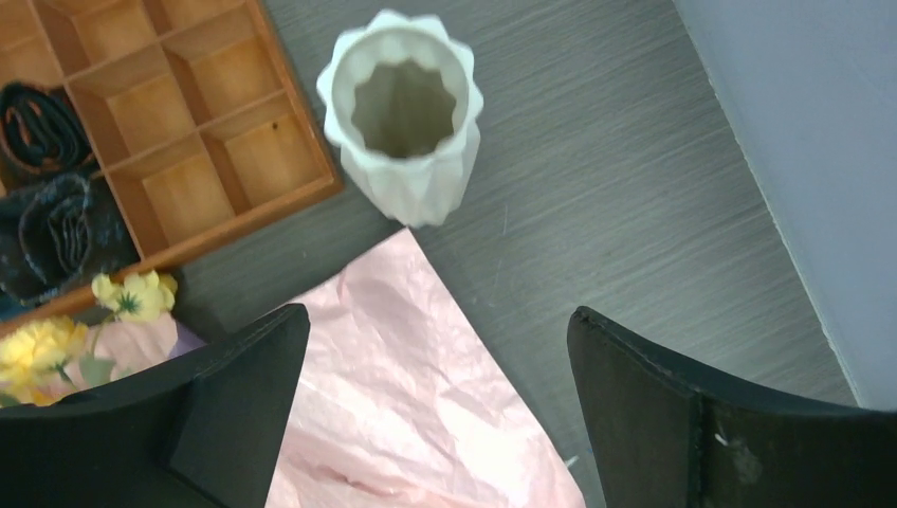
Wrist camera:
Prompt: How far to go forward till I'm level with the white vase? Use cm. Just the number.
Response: 13.0

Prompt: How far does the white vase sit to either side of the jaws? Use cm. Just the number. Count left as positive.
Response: +1.9

